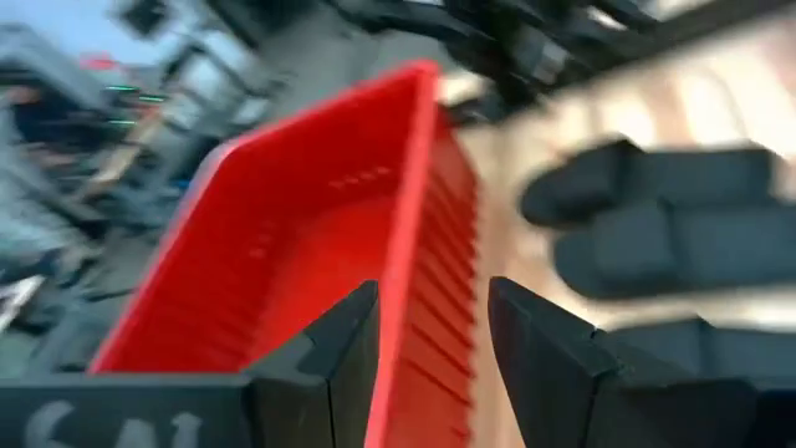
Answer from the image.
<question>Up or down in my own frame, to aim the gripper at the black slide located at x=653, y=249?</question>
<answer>down</answer>
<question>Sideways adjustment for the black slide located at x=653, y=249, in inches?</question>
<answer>right: 8.9 in</answer>
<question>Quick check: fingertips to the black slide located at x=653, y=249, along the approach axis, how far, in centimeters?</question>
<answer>24.9 cm</answer>
